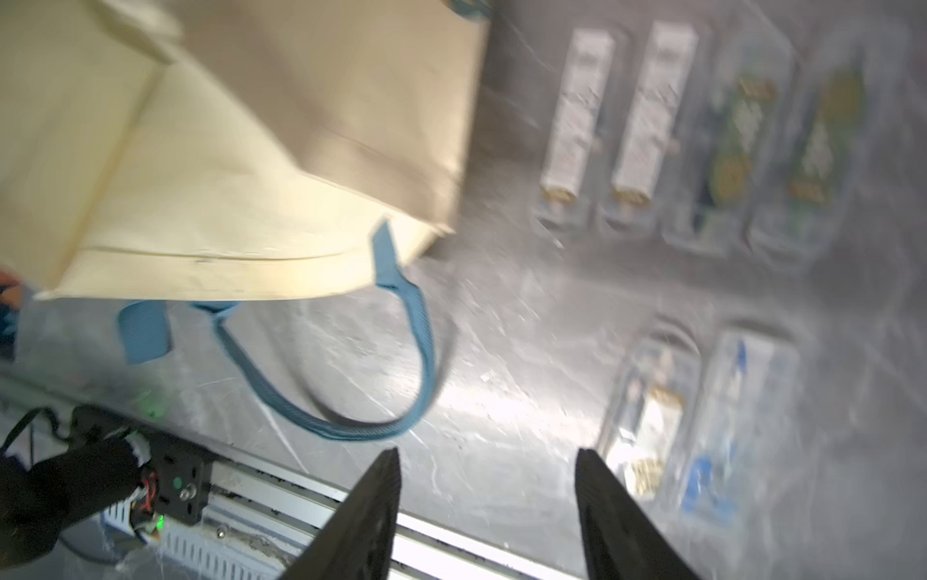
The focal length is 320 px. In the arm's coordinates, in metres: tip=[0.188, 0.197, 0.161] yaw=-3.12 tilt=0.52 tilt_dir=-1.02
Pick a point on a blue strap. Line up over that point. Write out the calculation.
Blue strap: at (355, 431)
Going straight down, the gripper lands at: (533, 350)
Error right in the image: about -0.157 m
Error up in the image: about -0.079 m
Image right, in the arm's axes = (cos(yaw), sin(yaw)) = (cos(-3.12), sin(-3.12)) = (-1.000, -0.022)
Image up, in the arm's axes = (-sin(yaw), cos(yaw)) = (0.022, -1.000)
Move = error right * image right + error up * image up = -0.157 * (-1.000, -0.022) + (-0.079) * (0.022, -1.000) = (0.155, 0.082) m
Goal = tip + move = (0.188, 0.197) + (0.155, 0.082) = (0.343, 0.279) m
Distance to move = sqrt(0.155^2 + 0.082^2) = 0.175 m
Lined up before moving (within 0.02 m)? 0.175 >= 0.02, so no
